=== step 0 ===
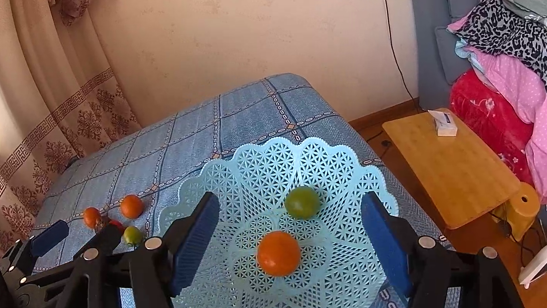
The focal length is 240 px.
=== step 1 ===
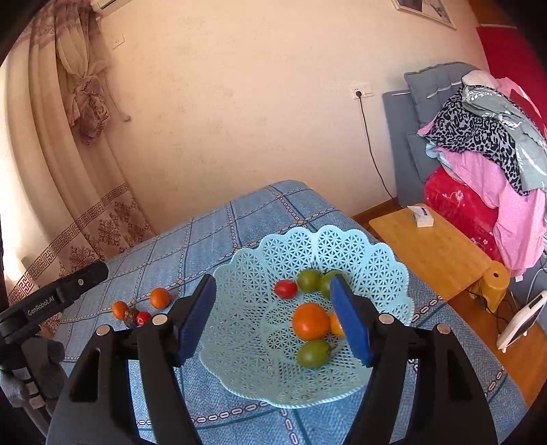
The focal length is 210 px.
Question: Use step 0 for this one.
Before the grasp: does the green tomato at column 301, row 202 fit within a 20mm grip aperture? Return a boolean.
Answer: false

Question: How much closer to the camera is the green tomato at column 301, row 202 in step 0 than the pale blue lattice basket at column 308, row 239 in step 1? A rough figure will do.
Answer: 59mm

